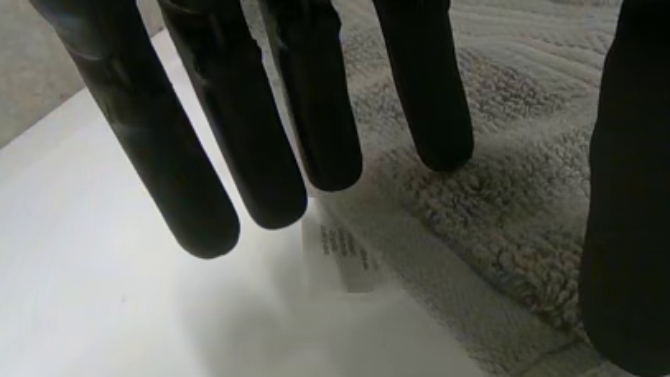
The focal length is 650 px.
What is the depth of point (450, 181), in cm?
17.1
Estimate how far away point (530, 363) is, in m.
0.12
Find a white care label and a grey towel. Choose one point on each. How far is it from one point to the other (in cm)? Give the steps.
White care label: at (339, 264), depth ≈ 17.6 cm
Grey towel: at (483, 239), depth ≈ 15.3 cm
Difference in the image plane ≈ 3.6 cm
Depth difference = 17.6 − 15.3 = 2.3 cm
Straight-line distance = √(difference in the image plane² + depth difference²) = √(3.6² + 2.3²) = 4.3 cm
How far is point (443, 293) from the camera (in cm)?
14.7
